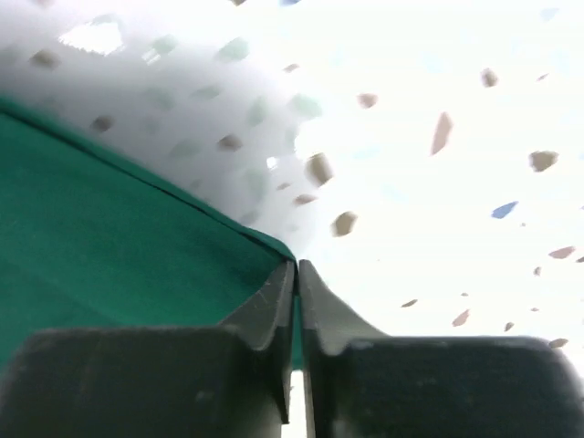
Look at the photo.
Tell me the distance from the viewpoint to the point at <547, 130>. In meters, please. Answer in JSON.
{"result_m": 0.217}

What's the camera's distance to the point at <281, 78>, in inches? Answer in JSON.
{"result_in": 7.3}

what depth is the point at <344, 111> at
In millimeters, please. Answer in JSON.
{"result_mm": 197}

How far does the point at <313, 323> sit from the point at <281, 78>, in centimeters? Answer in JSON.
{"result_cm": 14.2}

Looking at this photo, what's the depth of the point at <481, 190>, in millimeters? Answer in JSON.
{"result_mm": 234}

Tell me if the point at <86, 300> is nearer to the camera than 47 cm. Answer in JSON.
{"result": true}

